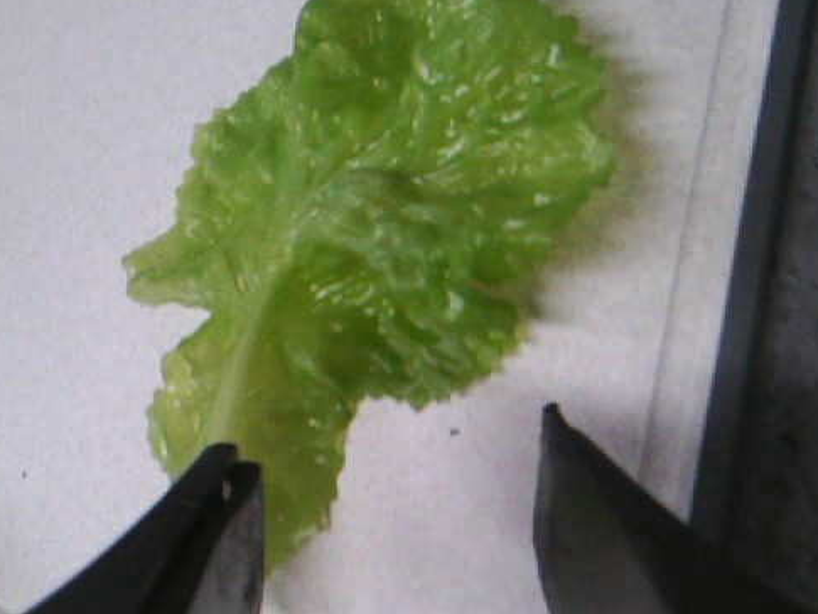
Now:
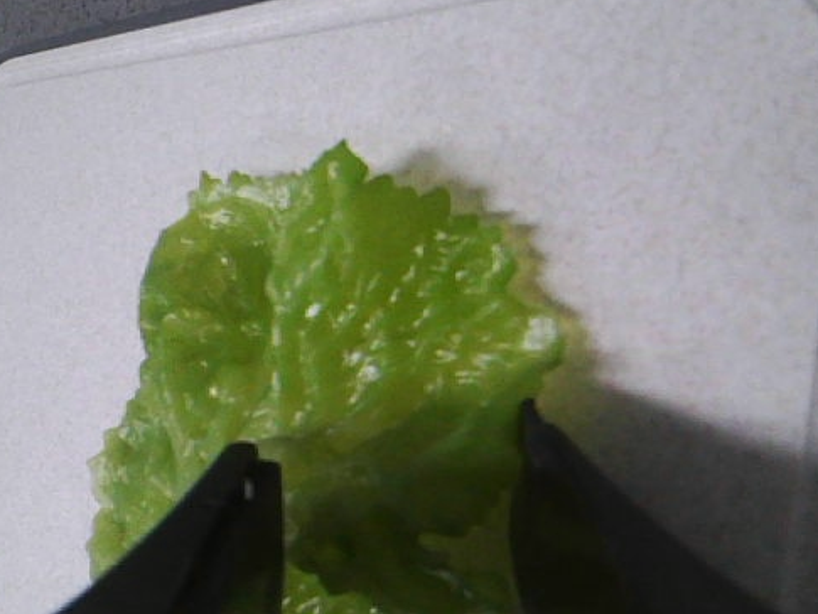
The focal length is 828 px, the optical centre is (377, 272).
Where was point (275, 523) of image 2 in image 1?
on the gripper
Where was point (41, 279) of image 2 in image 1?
[65, 82]
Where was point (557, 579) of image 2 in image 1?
on the gripper
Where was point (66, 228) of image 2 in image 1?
[93, 39]
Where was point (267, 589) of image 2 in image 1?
on the gripper
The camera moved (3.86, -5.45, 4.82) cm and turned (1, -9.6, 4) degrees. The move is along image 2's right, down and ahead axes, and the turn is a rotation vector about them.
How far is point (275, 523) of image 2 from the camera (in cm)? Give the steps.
Match in image 1: it moves with the camera, so can't triangulate
Depth by eye ≈ 11.0 cm
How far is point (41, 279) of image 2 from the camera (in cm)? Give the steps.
Match in image 1: (65, 82)
Lens distortion: small
Without the rotation = (65, 82) rotated by (-1, 9.6, -4) degrees = (205, 122)
Disparity in x = 205 - 41 = 164 px
Pixels from centre = 205 - 377 = -172 px
Depth = (focal length · move right - pixels from centre · move ahead) / disparity = (828 · 3.86 - (-172) · 4.82) / 164 = (3196.08 - (-829.04)) / 164 = 4025.12 / 164 = 24.5 cm
